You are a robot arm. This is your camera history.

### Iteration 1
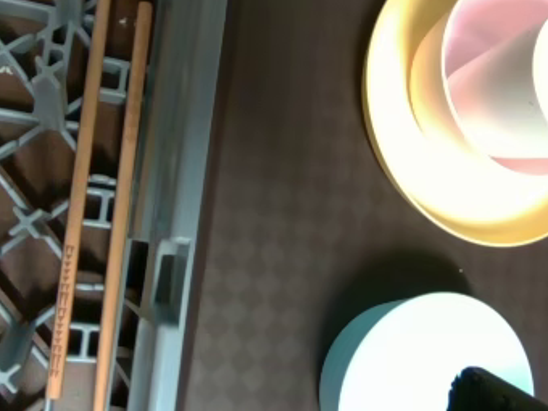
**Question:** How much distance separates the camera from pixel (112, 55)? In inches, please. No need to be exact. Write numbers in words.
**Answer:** eleven inches

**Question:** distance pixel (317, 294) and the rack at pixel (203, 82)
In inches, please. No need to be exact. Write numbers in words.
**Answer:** six inches

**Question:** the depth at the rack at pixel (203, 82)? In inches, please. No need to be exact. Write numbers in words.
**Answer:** seven inches

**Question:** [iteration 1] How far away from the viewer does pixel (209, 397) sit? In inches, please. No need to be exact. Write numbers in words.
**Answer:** eleven inches


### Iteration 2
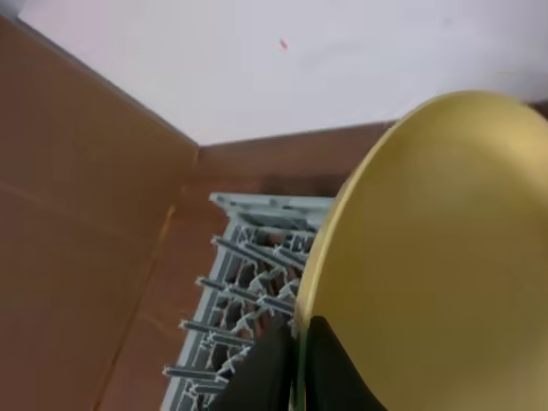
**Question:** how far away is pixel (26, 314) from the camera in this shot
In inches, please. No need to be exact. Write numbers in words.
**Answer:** twenty-three inches

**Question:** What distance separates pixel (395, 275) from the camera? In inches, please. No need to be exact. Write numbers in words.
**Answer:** five inches

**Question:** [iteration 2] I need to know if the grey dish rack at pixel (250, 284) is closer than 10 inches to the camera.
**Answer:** no

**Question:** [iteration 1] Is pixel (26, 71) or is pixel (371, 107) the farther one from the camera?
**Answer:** pixel (371, 107)

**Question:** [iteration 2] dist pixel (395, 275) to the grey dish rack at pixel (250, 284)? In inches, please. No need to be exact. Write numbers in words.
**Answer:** sixteen inches

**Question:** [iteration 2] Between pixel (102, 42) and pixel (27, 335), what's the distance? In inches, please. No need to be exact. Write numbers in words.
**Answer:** eighteen inches

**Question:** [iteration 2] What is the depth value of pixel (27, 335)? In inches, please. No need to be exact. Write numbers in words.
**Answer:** twenty-three inches

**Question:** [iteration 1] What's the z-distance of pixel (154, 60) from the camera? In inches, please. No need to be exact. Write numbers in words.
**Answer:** ten inches

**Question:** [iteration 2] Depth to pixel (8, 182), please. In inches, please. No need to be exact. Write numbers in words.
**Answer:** twenty-two inches

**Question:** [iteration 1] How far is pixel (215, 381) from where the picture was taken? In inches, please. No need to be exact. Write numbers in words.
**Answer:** eleven inches

